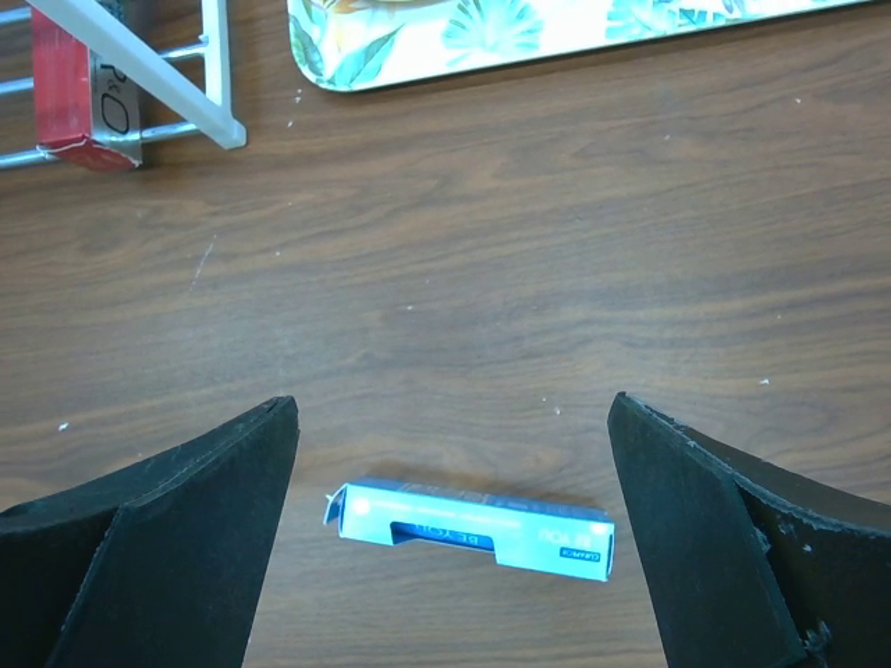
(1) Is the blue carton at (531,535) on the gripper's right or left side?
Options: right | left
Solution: right
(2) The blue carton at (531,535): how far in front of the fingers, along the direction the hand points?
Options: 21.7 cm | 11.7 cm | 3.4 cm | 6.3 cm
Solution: 3.4 cm
